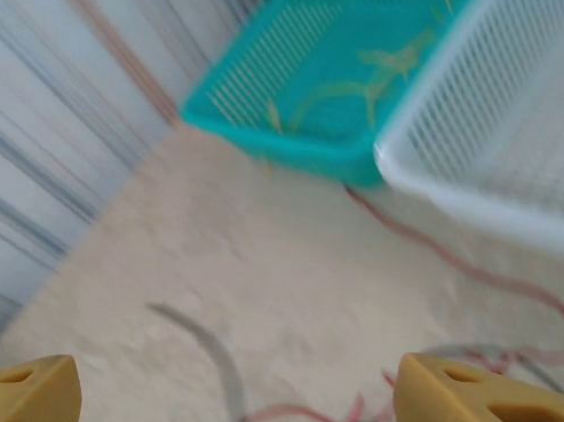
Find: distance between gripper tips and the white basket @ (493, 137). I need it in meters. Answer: 0.42 m
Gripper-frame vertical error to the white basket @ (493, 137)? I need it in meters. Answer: 0.05 m down
